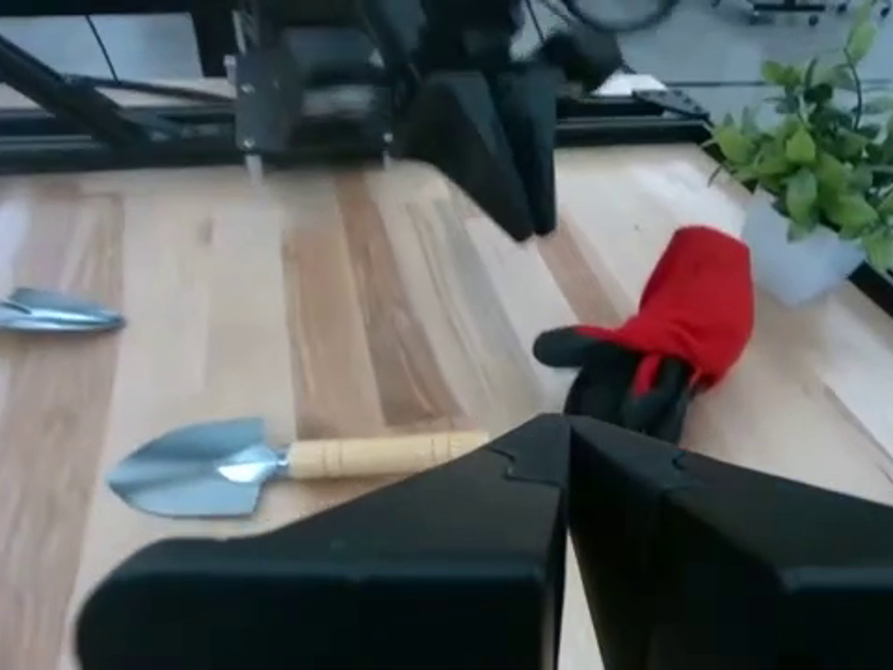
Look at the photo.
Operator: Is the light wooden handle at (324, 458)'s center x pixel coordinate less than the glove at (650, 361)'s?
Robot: yes
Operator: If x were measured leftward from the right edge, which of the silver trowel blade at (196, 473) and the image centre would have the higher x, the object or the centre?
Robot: the object
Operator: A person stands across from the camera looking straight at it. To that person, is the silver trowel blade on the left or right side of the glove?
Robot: right
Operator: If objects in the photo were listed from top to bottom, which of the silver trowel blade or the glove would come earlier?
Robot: the glove
